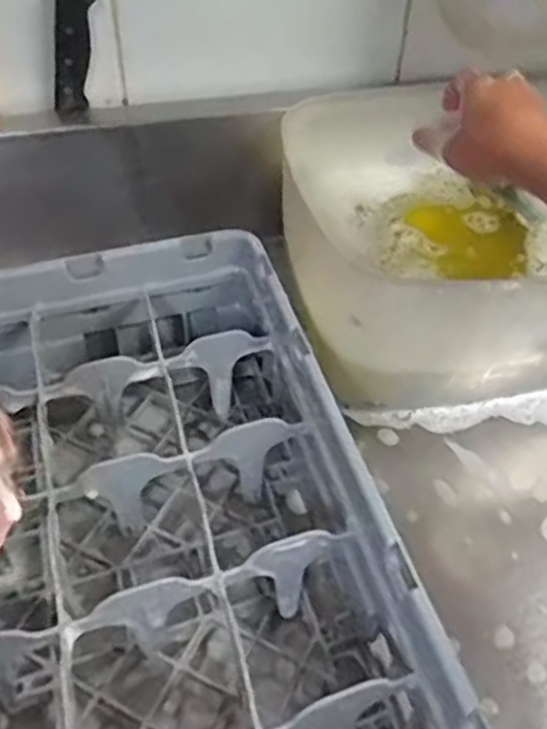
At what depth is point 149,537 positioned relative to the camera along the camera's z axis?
1.989 feet

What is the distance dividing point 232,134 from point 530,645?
0.52m

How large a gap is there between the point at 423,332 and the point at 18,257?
0.43 meters

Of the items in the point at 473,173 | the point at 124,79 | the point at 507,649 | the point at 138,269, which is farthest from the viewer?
the point at 124,79

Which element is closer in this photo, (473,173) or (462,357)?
(473,173)

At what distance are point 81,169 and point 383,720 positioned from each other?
551 millimetres

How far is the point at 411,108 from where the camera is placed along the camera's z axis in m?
0.76

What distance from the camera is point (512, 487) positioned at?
2.165 feet

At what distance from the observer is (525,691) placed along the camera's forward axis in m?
0.56

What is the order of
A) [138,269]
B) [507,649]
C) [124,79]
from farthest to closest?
[124,79] > [138,269] > [507,649]

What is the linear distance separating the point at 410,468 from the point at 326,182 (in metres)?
0.29

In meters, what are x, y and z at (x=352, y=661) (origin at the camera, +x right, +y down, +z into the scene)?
(0.057, 0.204, 0.552)

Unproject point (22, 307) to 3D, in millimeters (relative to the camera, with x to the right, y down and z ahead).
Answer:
(-211, -51, 640)

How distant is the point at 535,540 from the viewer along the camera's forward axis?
630mm

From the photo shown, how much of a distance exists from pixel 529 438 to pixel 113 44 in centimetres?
54.4

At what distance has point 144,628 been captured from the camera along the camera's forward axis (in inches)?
19.57

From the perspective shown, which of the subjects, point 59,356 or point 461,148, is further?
point 59,356

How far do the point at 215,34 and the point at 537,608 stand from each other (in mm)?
601

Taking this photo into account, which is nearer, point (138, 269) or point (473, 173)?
point (473, 173)

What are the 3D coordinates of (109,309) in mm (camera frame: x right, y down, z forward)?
(-146, -52, 670)

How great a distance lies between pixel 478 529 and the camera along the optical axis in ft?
2.09

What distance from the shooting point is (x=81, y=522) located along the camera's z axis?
63.1 centimetres

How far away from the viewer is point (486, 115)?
0.49 meters
